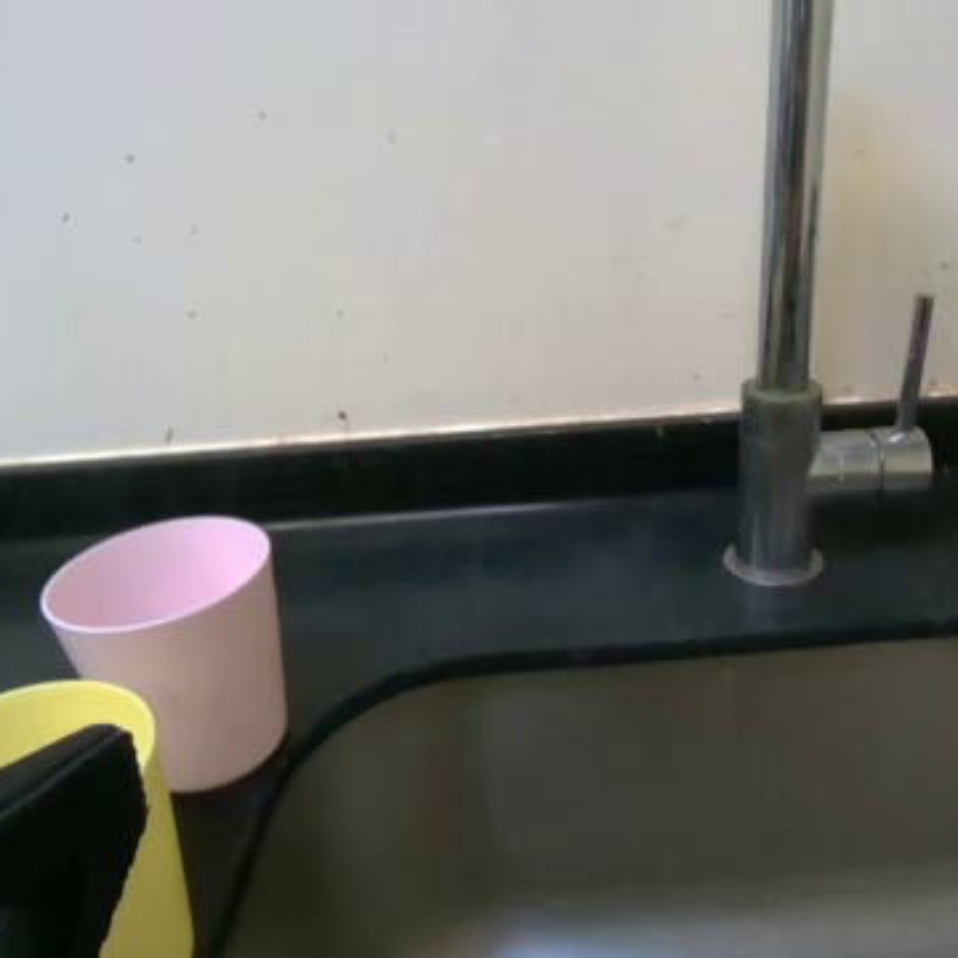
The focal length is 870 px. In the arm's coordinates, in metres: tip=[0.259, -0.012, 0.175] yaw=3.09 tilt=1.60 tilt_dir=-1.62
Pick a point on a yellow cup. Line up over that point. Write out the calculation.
Yellow cup: pixel (14, 722)
Spot straight below the gripper: below the picture
Gap right in the picture ≈ -0.168 m
Gap up in the picture ≈ 0.115 m
Picture right, in the arm's axes = (cos(yaw), sin(yaw)) = (cos(3.09), sin(3.09)) = (-0.999, 0.052)
Picture up, in the arm's axes = (-sin(yaw), cos(yaw)) = (-0.052, -0.999)
Move = gap right × picture right + gap up × picture up = -0.168 × (-0.999, 0.052) + 0.115 × (-0.052, -0.999) = (0.162, -0.124) m
Goal = tip + move = (0.259, -0.012) + (0.162, -0.124) = (0.421, -0.136) m
Distance to move = √(0.162² + (-0.124)²) = 0.204 m
Lined up already (within 0.02 m)? 0.204 ≥ 0.02, so no
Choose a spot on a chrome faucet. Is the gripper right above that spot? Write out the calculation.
Chrome faucet: pixel (799, 464)
Spot straight below the gripper: below the picture
Gap right in the picture ≈ 0.095 m
Gap up in the picture ≈ 0.304 m
Picture right, in the arm's axes = (cos(yaw), sin(yaw)) = (cos(3.09), sin(3.09)) = (-0.999, 0.052)
Picture up, in the arm's axes = (-sin(yaw), cos(yaw)) = (-0.052, -0.999)
Move = gap right × picture right + gap up × picture up = 0.095 × (-0.999, 0.052) + 0.304 × (-0.052, -0.999) = (-0.111, -0.299) m
Goal = tip + move = (0.259, -0.012) + (-0.111, -0.299) = (0.148, -0.311) m
Distance to move = √((-0.111)² + (-0.299)²) = 0.319 m
Lined up (within 0.02 m)? 0.319 ≥ 0.02, so no
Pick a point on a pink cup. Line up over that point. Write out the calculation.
Pink cup: pixel (137, 594)
Spot straight below the gripper: below the picture
Gap right in the picture ≈ -0.178 m
Gap up in the picture ≈ 0.204 m
Picture right, in the arm's axes = (cos(yaw), sin(yaw)) = (cos(3.09), sin(3.09)) = (-0.999, 0.052)
Picture up, in the arm's axes = (-sin(yaw), cos(yaw)) = (-0.052, -0.999)
Move = gap right × picture right + gap up × picture up = -0.178 × (-0.999, 0.052) + 0.204 × (-0.052, -0.999) = (0.167, -0.213) m
Goal = tip + move = (0.259, -0.012) + (0.167, -0.213) = (0.426, -0.225) m
Distance to move = √(0.167² + (-0.213)²) = 0.271 m
Lined up already (within 0.02 m)? 0.271 ≥ 0.02, so no
